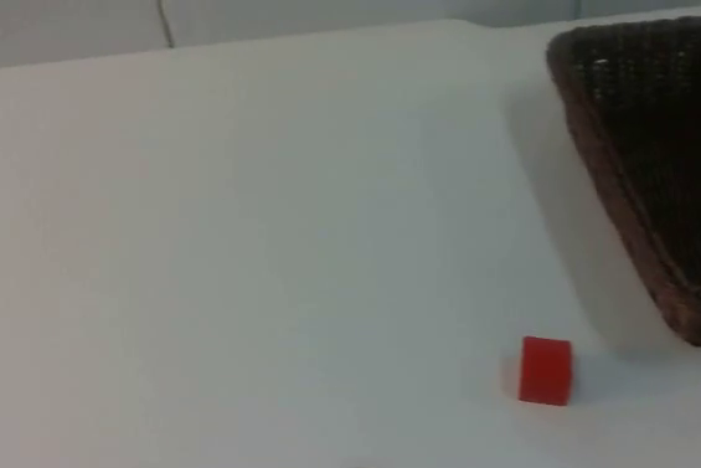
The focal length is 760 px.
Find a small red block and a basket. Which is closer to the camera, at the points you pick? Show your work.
Small red block: pixel (547, 375), depth ≈ 44.0 cm
Basket: pixel (679, 106), depth ≈ 62.8 cm
Compare the depths: 44.0 < 62.8
Closer: small red block
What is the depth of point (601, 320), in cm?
50.3
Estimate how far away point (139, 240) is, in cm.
56.2
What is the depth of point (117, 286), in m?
0.53
